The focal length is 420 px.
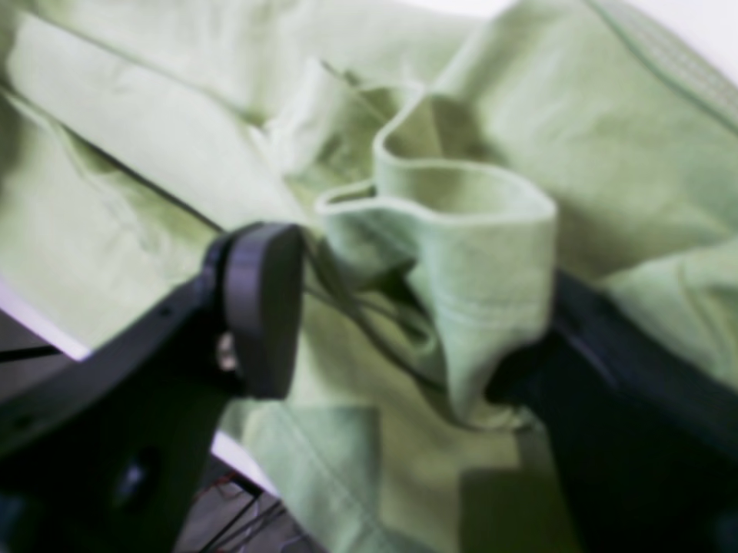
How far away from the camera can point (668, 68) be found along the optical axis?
0.10m

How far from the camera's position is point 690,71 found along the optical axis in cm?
9.7

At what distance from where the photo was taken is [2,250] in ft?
0.58

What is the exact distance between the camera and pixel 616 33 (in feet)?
0.34

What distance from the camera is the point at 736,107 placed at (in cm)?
9.4
